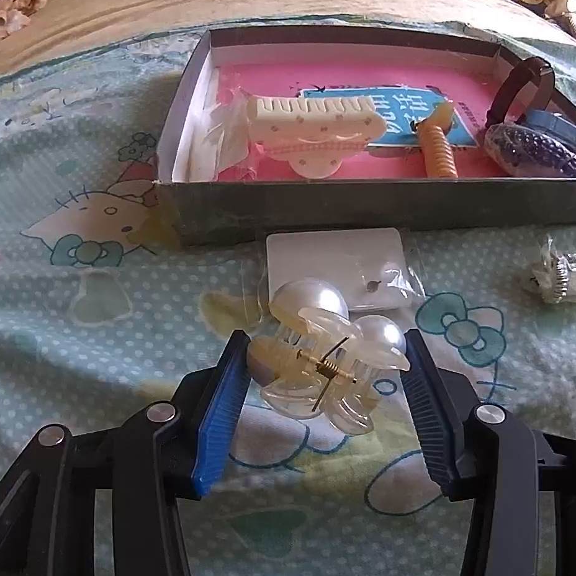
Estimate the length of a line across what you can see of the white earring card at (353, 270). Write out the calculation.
True size: about 6.4 cm
Edges: (268, 275), (407, 268)
Size in pixels = sqrt((407 - 268)^2 + (275 - 268)^2) = 139 px
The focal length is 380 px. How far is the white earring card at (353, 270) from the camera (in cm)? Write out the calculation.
Depth = focal length * true size / size in pixels = 380 * 6.4 / 139 = 17.5 cm
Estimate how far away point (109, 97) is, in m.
0.273
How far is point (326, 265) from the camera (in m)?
0.171
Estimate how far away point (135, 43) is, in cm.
36.7
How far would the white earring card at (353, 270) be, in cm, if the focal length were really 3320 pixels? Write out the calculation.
Depth = focal length * true size / size in pixels = 3320 * 6.4 / 139 = 152.9 cm
